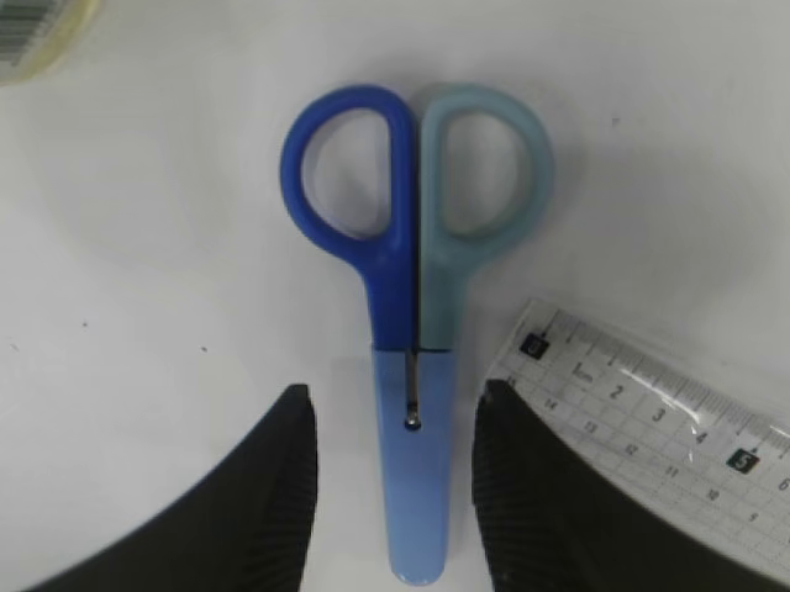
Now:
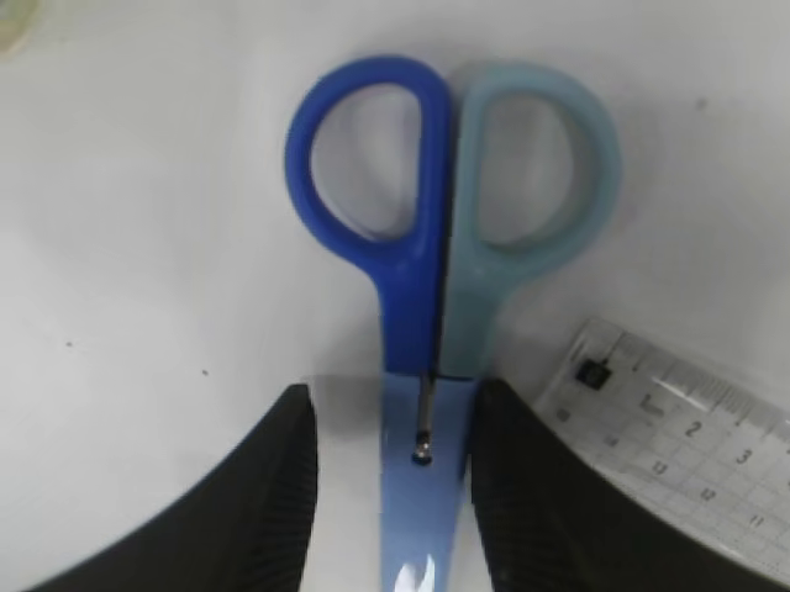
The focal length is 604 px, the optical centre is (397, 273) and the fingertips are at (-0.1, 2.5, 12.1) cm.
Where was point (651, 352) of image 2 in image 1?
[580, 326]
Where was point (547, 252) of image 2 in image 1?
[499, 239]
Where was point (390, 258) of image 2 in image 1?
[372, 252]
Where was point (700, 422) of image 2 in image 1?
[622, 386]
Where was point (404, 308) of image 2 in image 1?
[387, 295]
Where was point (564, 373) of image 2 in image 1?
[510, 345]
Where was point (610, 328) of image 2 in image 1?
[547, 307]
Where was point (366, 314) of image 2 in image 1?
[351, 300]
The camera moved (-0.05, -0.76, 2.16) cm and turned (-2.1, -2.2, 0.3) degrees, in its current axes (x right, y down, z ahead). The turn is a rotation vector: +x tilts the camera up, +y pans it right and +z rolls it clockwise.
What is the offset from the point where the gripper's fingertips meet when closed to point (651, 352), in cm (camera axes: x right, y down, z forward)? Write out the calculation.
Match in image 1: (580, 326)
Lens distortion: small
Without the rotation = (580, 326) rotated by (2.1, 2.2, -0.3) degrees = (605, 303)
Disparity in y = 303 - 352 = -49 px
Pixels from centre = 303 - 273 = 30 px
Depth = (focal length * move down - pixels from centre * move ahead) / disparity = (604 * (-0.76) - 30 * 2.16) / (-49) = (-459.04 - 64.8) / (-49) = -523.84 / (-49) = 10.7 cm
Right of the camera = (x - centre x) * depth / focal length = (651 - 397) * 10.7 / 604 = 4.5 cm
Down from the camera = (y - centre y) * depth / focal length = (352 - 273) * 10.7 / 604 = 1.4 cm
From the fingertips = (right, down, depth) - fingertips = (4.5, 1.4, 10.7) - (-0.1, 2.5, 12.1) = (4.6, -1.1, -1.4) cm
Would closing now pinch that exact spot? maybe
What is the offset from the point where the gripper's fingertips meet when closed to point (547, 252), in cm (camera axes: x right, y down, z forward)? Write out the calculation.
Match in image 1: (499, 239)
Lens distortion: small
Without the rotation = (499, 239) rotated by (2.1, 2.2, -0.3) degrees = (523, 216)
Disparity in y = 216 - 252 = -36 px
Pixels from centre = 216 - 273 = -57 px
Depth = (focal length * move down - pixels from centre * move ahead) / disparity = (604 * (-0.76) - (-57) * 2.16) / (-36) = (-459.04 - (-123.12)) / (-36) = -335.92 / (-36) = 9.3 cm
Right of the camera = (x - centre x) * depth / focal length = (547 - 397) * 9.3 / 604 = 2.3 cm
Down from the camera = (y - centre y) * depth / focal length = (252 - 273) * 9.3 / 604 = -0.3 cm
From the fingertips = (right, down, depth) - fingertips = (2.3, -0.3, 9.3) - (-0.1, 2.5, 12.1) = (2.4, -2.8, -2.8) cm
Would closing now pinch that exact spot? no
